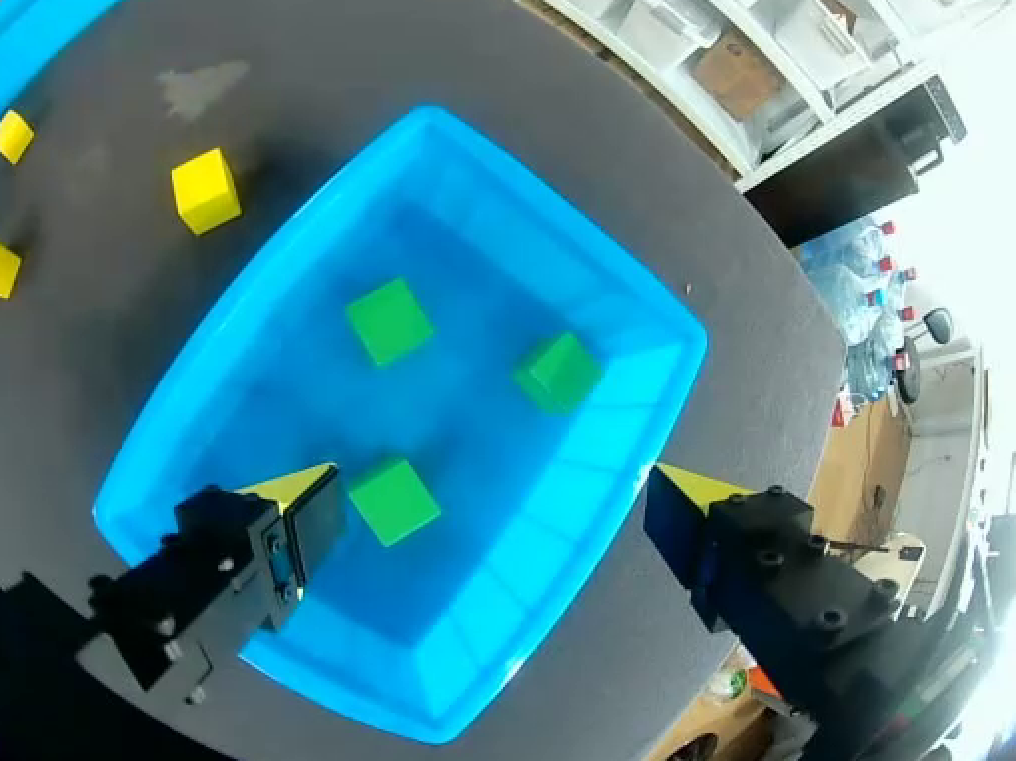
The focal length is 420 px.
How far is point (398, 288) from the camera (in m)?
0.176
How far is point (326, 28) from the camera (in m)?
0.230
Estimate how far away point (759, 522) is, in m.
0.065
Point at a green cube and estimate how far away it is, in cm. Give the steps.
Pixel: (392, 318)
Endpoints: (372, 290), (408, 354)
Apparent span = sqrt((408 - 372)**2 + (354 - 290)**2) = 73 px
Physical span ~ 3.2 cm
Depth = focal length * physical span / apparent span = 420 * 3.2 / 73 = 18.4 cm
